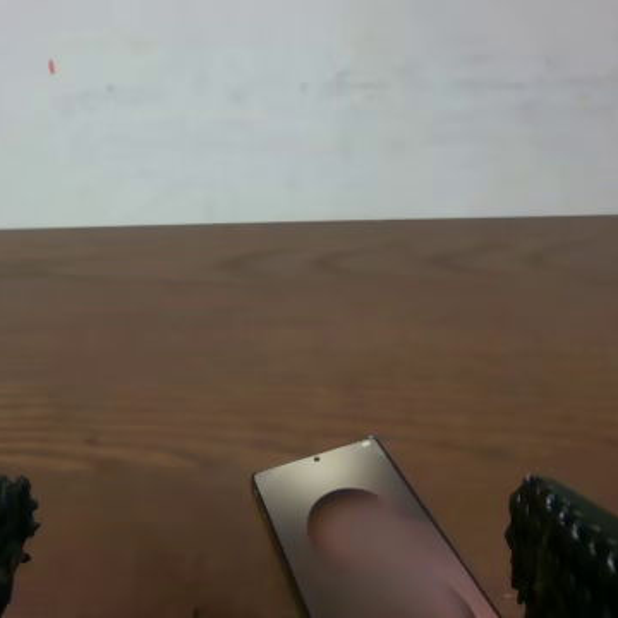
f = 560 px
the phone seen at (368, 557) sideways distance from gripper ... 4.5cm right.
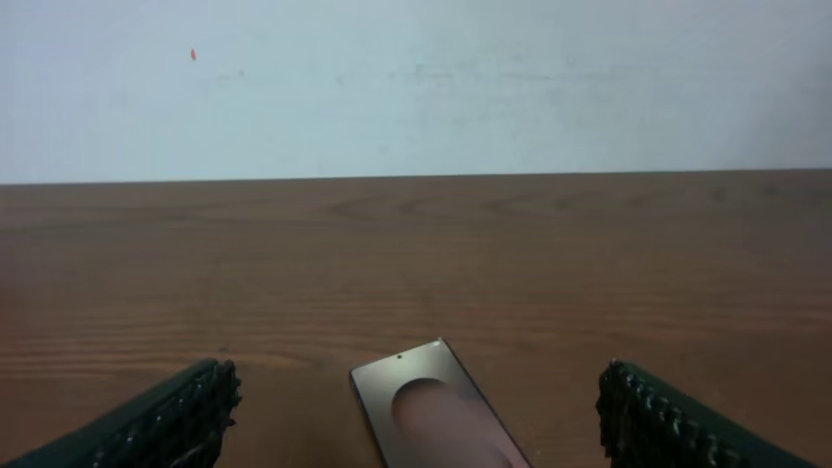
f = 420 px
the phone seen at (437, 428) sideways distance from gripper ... 1.1cm right.
